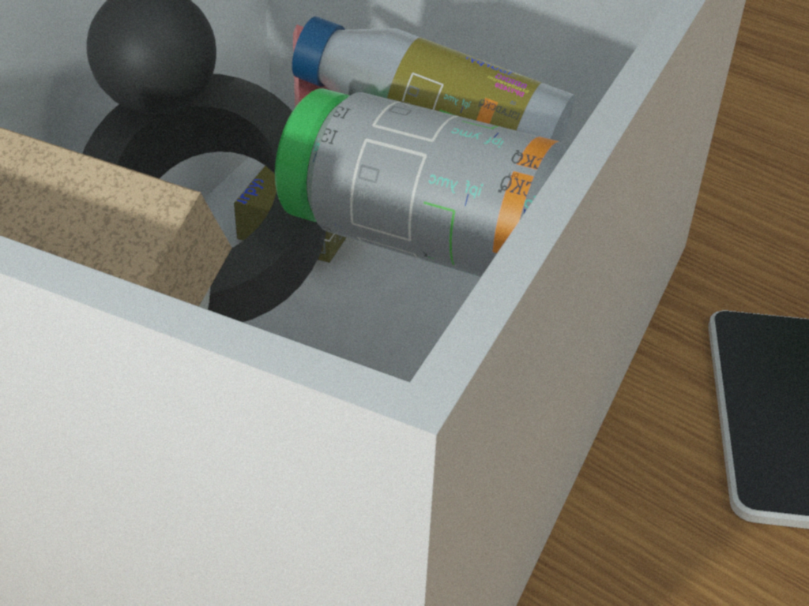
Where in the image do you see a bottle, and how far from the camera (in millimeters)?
(427,77), 492 millimeters

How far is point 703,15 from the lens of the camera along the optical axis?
1.519ft

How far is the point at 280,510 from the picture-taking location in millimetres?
322

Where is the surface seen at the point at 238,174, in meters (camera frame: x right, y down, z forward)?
(-0.109, -0.084, 0.731)

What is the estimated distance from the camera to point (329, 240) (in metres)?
0.652

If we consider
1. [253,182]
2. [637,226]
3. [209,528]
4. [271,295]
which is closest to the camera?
[209,528]

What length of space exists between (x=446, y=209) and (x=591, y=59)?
9.35 inches

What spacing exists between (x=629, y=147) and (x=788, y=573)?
0.760 feet

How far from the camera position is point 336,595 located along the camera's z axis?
0.336 meters

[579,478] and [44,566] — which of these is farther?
[579,478]

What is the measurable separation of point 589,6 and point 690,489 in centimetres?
26.4

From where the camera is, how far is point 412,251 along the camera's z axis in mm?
455

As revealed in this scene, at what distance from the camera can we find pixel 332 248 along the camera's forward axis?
2.167 feet

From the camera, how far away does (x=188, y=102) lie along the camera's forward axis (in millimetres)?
501

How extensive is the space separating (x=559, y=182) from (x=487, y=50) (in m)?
0.320

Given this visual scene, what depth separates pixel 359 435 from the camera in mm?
284

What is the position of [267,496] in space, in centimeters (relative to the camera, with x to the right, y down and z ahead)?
(-3.9, 5.6, 32.1)

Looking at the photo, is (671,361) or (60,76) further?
(671,361)
